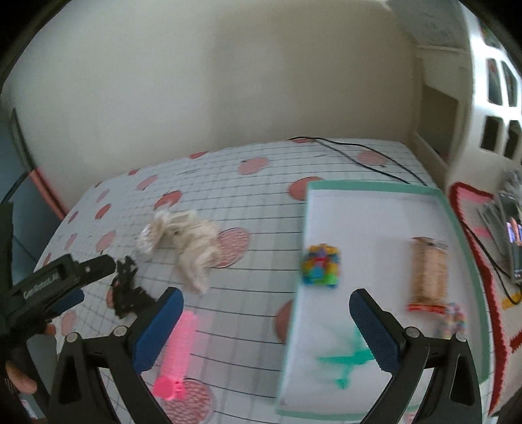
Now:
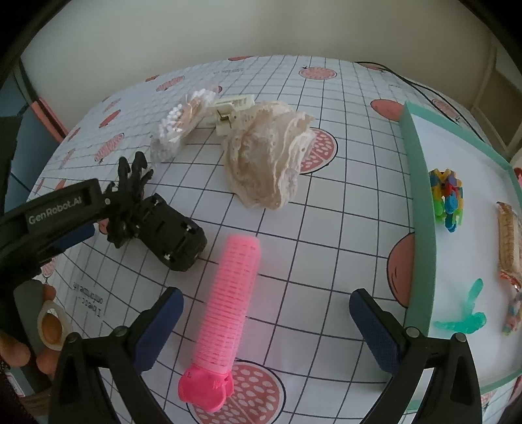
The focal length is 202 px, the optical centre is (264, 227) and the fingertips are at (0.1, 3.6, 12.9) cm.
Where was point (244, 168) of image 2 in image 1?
[184, 271]
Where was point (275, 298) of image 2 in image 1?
[204, 343]
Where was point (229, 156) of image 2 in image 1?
[178, 260]
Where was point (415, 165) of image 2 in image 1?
[301, 243]
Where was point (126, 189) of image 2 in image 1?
[123, 281]
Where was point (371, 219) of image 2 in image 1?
[264, 292]
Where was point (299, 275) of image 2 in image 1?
[217, 330]
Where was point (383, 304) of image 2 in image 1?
[269, 346]
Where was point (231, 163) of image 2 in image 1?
[179, 265]
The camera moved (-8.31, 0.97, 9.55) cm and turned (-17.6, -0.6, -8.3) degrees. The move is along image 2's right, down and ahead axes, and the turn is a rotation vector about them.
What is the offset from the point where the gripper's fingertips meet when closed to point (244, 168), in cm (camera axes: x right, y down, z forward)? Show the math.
In image 1: (184, 271)
Lens distortion: too large to triangulate
Depth by eye ≈ 13.6 cm
Right of the camera = (x - centre x) * depth / focal length = (244 - 264) * 13.6 / 202 = -1.3 cm
Down from the camera = (y - centre y) * depth / focal length = (168 - 227) * 13.6 / 202 = -4.0 cm
From the fingertips = (right, down, depth) - fingertips = (-1.3, -4.0, 13.6) - (0.1, 3.6, 12.9) = (-1.4, -7.6, 0.7) cm
Would closing now pinch that exact spot? no
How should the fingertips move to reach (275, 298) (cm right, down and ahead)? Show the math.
In image 1: (204, 343)
Lens distortion: too large to triangulate
Depth by eye ≈ 12.4 cm
Right of the camera ≈ 0.7 cm
Down from the camera ≈ 4.6 cm
From the fingertips = (right, down, depth) - fingertips = (0.7, 4.6, 12.4) - (0.1, 3.6, 12.9) = (0.6, 1.0, -0.5) cm
Would closing now pinch that exact spot? yes
